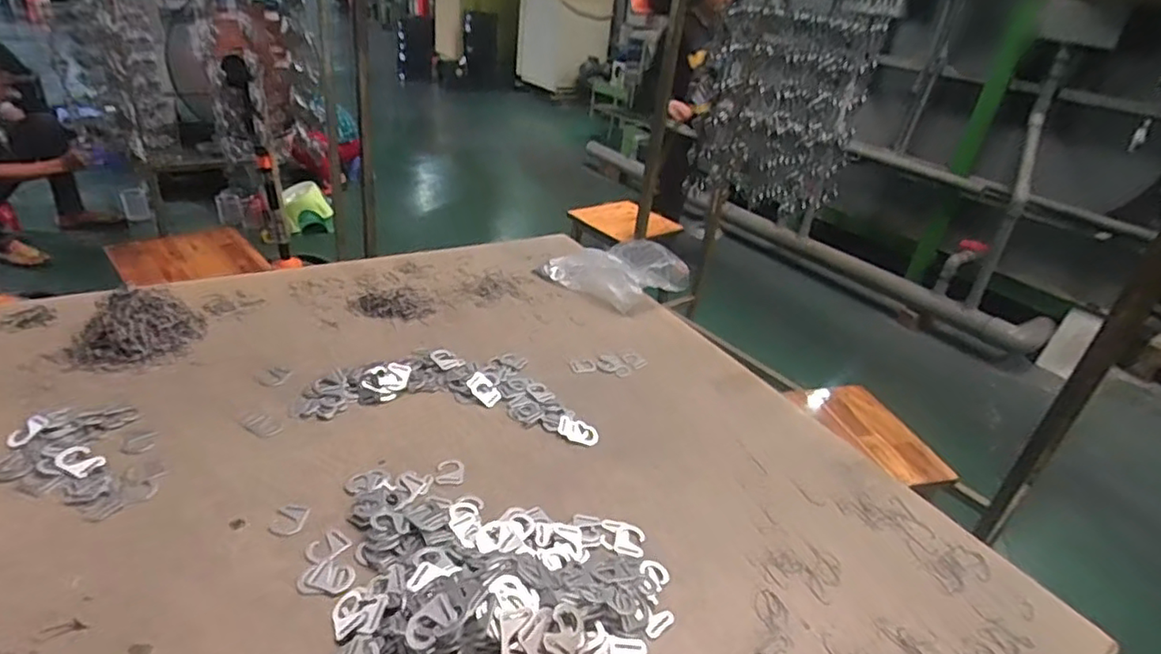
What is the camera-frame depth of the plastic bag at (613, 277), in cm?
128.1
